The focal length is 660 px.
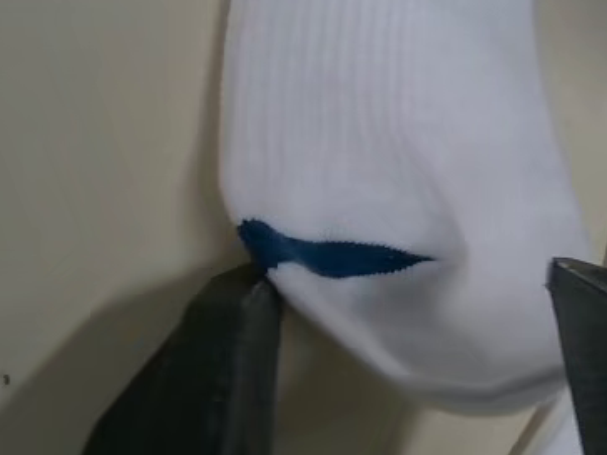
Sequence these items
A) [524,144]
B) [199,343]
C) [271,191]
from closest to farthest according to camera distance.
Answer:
1. [199,343]
2. [271,191]
3. [524,144]

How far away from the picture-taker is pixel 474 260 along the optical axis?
0.110 metres

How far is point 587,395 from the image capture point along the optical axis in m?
0.082

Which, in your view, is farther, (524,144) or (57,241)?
(524,144)

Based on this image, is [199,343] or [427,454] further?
[427,454]

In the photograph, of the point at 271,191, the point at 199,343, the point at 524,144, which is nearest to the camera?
the point at 199,343

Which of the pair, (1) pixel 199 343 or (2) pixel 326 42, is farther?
(2) pixel 326 42

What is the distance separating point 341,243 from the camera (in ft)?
0.319

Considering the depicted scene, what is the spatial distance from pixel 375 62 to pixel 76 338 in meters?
0.064

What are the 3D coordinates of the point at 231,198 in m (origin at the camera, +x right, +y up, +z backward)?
(-0.010, 0.004, -0.096)

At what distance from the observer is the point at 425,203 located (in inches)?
4.25

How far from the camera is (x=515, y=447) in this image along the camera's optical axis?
129 millimetres

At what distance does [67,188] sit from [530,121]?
0.091 meters

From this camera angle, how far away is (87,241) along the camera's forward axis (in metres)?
0.095

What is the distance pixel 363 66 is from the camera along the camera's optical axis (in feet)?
0.361

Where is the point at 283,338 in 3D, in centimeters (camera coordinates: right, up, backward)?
(-0.3, -1.6, -9.7)

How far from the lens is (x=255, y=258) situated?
0.093m

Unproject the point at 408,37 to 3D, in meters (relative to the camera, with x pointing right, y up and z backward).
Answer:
(0.019, 0.034, -0.117)

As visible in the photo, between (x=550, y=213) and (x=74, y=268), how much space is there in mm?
87

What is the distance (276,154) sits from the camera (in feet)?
0.324

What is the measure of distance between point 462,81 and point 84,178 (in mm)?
71

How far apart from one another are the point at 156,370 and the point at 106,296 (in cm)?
2.8

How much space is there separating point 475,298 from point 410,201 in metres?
0.020
